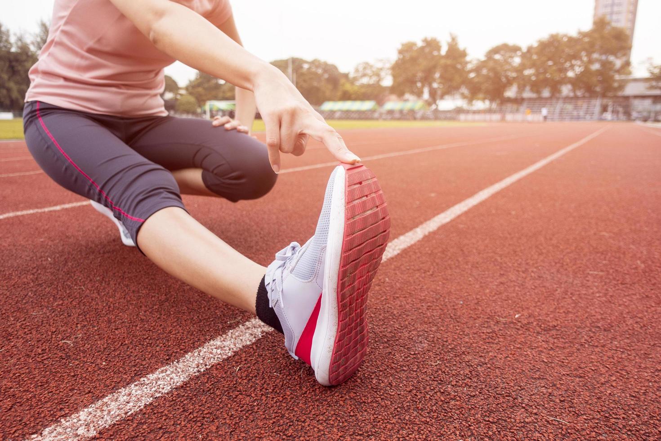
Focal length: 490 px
Which has the larger distance to the camera, the spot at [104, 70] or the black sock?
the spot at [104, 70]
Which has the larger distance to the camera, the white sneaker seen at [332, 277] or the second white sneaker seen at [116, 222]?
the second white sneaker
Which has the larger distance to the camera, the spot at [257, 378] or the spot at [95, 24]?
the spot at [95, 24]
The spot at [350, 222] is how far from the camera?
52.3 cm
